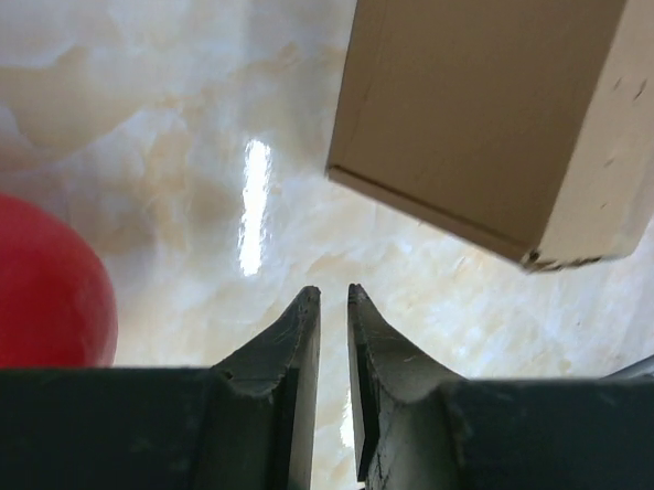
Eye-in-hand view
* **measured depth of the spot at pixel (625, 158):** 11.4 cm
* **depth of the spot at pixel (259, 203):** 17.8 cm
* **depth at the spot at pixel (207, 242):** 17.3 cm
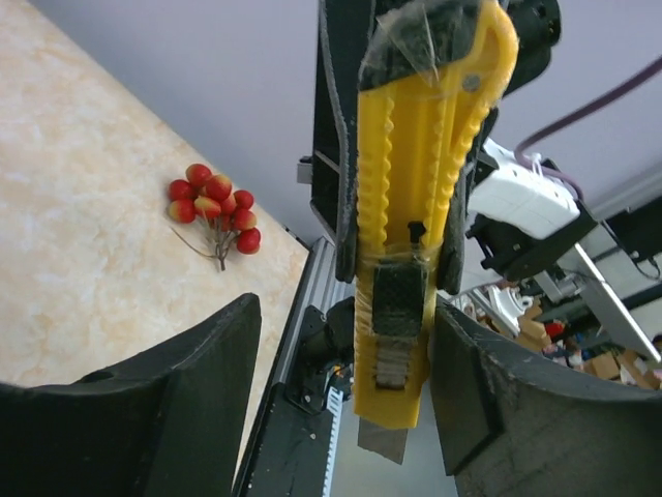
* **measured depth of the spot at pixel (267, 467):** 51.6 cm
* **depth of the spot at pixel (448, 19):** 7.9 cm
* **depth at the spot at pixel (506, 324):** 147.5 cm
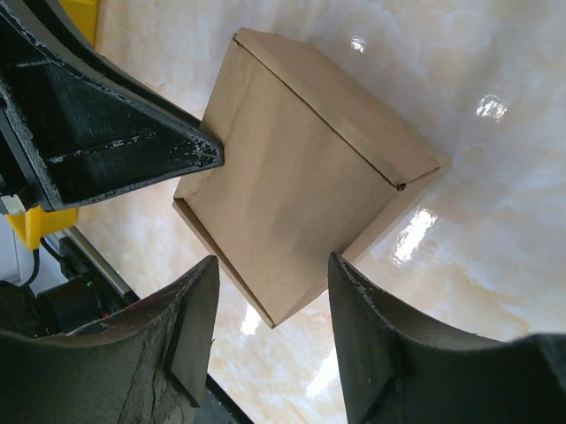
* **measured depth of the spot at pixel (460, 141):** 16.3 cm
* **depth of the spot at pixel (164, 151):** 17.0 cm
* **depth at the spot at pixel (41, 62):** 13.6 cm
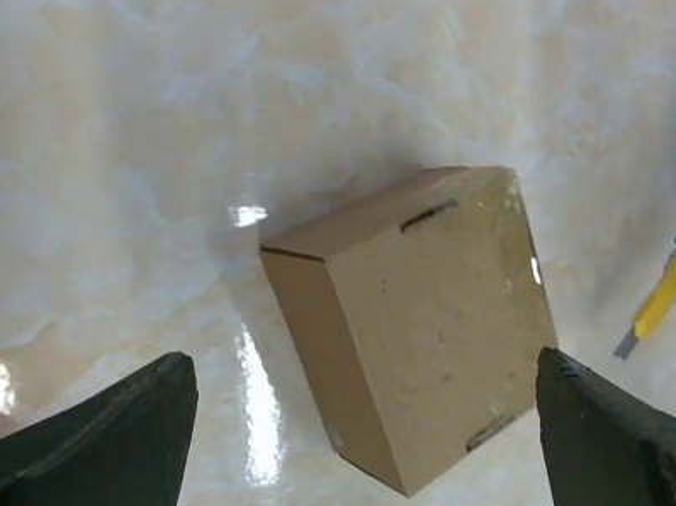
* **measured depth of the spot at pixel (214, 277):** 28.8 cm
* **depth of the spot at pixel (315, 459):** 32.1 cm
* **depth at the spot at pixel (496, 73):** 36.0 cm
